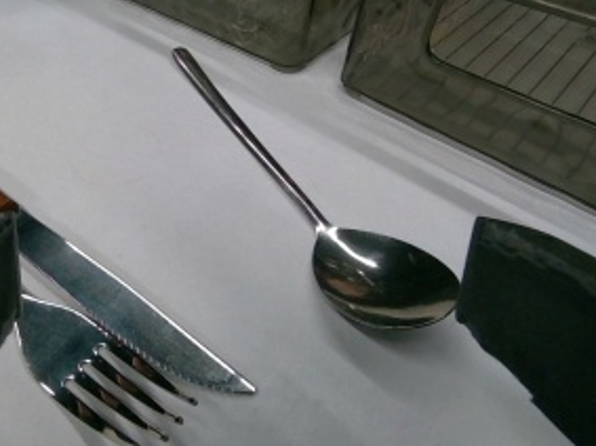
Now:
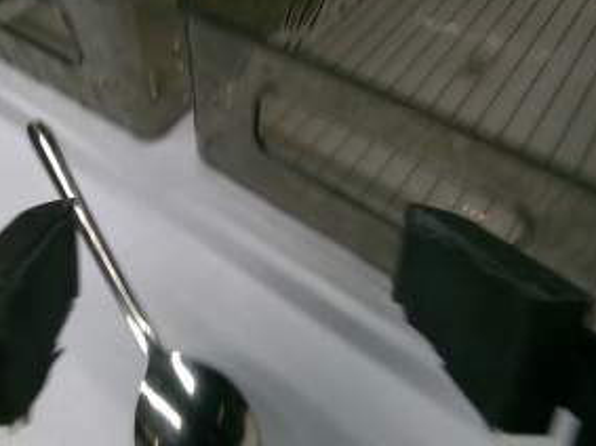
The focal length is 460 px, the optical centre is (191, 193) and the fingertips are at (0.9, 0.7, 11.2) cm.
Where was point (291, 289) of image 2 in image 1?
[444, 189]
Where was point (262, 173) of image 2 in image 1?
[418, 86]
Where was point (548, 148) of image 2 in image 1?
out of view
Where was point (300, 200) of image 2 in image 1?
[456, 110]
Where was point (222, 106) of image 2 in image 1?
[395, 14]
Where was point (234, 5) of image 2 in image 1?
out of view
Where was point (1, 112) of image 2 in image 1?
[142, 41]
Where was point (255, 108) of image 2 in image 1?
[438, 6]
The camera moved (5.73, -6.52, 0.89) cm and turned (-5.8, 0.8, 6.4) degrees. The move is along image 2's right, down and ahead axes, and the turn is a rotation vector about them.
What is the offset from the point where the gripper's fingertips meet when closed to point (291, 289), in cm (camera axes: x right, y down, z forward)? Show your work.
In image 1: (444, 189)
Lens distortion: small
With the camera's turn undone = (444, 189) rotated by (5.8, -0.8, -6.4) degrees = (433, 115)
Parallax in y = 115 - 289 = -174 px
Pixels from centre = 115 - 193 = -78 px
Depth = (focal length * move down - pixels from centre * move ahead) / parallax = (460 * (-6.52) - (-78) * 0.89) / (-174) = (-2999.2 - (-69.42)) / (-174) = -2929.78 / (-174) = 16.8 cm
Right of the camera = (x - centre x) * depth / focal length = (291 - 191) * 16.8 / 460 = 3.7 cm
Down from the camera = (y - centre y) * depth / focal length = (289 - 193) * 16.8 / 460 = 3.5 cm
From the fingertips = (right, down, depth) - fingertips = (3.7, 3.5, 16.8) - (0.9, 0.7, 11.2) = (2.8, 2.8, 5.6) cm
Between the fingers? no
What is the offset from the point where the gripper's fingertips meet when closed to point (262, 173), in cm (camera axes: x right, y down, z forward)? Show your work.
In image 1: (418, 86)
Lens distortion: small
With the camera's turn undone = (418, 86) rotated by (5.8, -0.8, -6.4) degrees = (401, 11)
Parallax in y = 11 - 173 = -162 px
Pixels from centre = 11 - 193 = -182 px
Depth = (focal length * move down - pixels from centre * move ahead) / parallax = (460 * (-6.52) - (-182) * 0.89) / (-162) = (-2999.2 - (-161.98)) / (-162) = -2837.22 / (-162) = 17.5 cm
Right of the camera = (x - centre x) * depth / focal length = (262 - 191) * 17.5 / 460 = 2.7 cm
Down from the camera = (y - centre y) * depth / focal length = (173 - 193) * 17.5 / 460 = -0.8 cm
From the fingertips = (right, down, depth) - fingertips = (2.7, -0.8, 17.5) - (0.9, 0.7, 11.2) = (1.8, -1.5, 6.3) cm
Between the fingers? no
